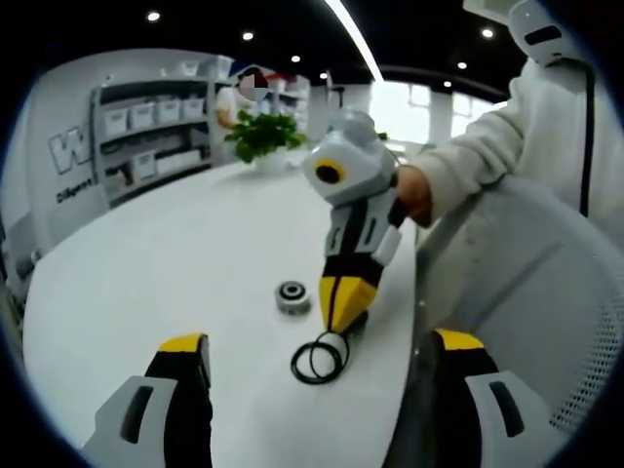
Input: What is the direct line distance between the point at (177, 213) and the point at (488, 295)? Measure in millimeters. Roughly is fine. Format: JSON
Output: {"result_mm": 707}
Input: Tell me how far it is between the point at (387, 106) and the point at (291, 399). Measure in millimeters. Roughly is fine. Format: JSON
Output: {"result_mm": 5186}
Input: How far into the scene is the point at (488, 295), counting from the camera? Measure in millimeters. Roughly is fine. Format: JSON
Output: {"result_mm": 163}
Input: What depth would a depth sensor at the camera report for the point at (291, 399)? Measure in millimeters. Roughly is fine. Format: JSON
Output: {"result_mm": 136}
